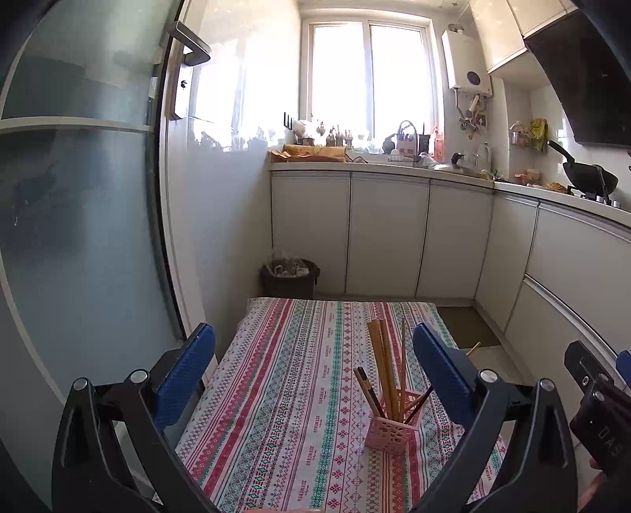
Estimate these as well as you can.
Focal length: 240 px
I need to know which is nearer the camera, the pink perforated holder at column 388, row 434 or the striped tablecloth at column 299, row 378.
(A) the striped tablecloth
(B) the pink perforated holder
B
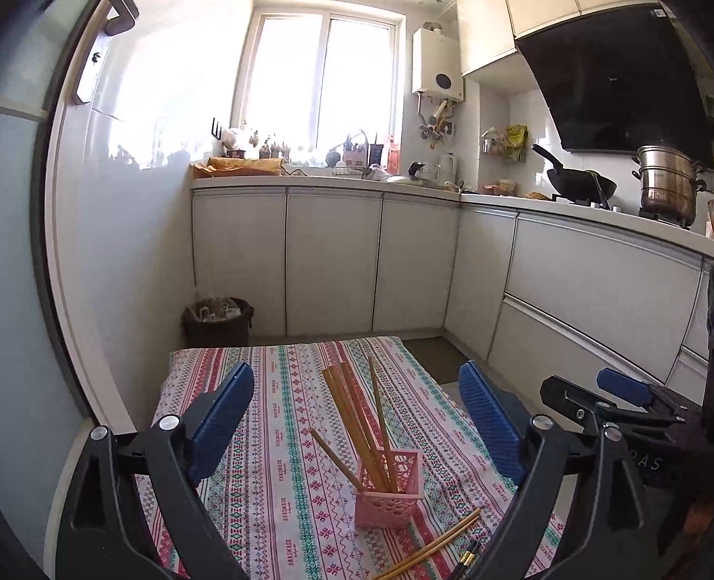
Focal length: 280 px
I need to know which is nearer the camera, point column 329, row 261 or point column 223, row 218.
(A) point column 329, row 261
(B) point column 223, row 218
B
